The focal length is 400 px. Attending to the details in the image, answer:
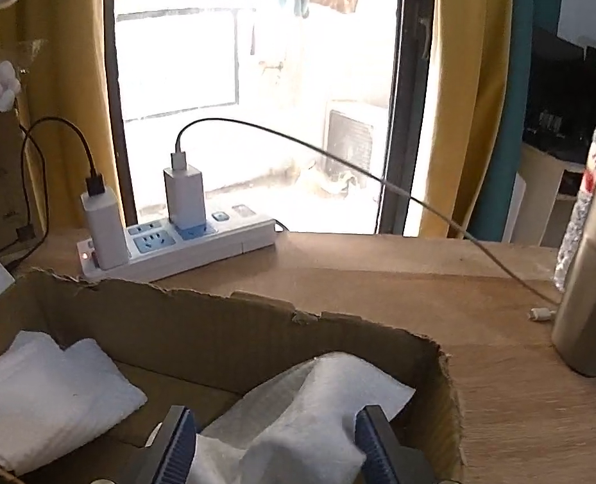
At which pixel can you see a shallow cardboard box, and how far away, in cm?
(216, 322), 20.6 cm

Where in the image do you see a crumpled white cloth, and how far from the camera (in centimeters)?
(281, 468), 10.3 centimeters

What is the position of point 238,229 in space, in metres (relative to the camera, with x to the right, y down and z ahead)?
(-0.056, -0.012, 0.373)

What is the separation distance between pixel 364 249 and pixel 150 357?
0.798 ft

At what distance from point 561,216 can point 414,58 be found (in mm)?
658

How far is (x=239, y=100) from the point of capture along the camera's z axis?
1.61 meters

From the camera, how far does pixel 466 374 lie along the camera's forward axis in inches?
9.84

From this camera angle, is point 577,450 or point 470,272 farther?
point 470,272

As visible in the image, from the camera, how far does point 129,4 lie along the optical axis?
1291 mm

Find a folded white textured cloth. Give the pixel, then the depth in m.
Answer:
[43,404], 0.162 m

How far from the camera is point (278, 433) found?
10.8 centimetres

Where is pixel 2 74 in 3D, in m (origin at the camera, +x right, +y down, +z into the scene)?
(-0.313, -0.203, 0.315)

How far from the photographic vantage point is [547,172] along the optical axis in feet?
3.16

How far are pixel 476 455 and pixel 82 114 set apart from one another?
53.6 cm

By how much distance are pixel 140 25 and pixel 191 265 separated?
57.51 inches

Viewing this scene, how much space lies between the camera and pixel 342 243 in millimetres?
408

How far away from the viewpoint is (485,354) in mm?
268

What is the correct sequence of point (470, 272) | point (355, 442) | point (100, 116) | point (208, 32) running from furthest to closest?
point (208, 32) → point (100, 116) → point (470, 272) → point (355, 442)

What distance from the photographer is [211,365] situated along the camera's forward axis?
22.0 cm

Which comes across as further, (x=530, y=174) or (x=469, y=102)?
(x=530, y=174)

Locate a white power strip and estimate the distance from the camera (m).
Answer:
(178, 237), 0.353 m
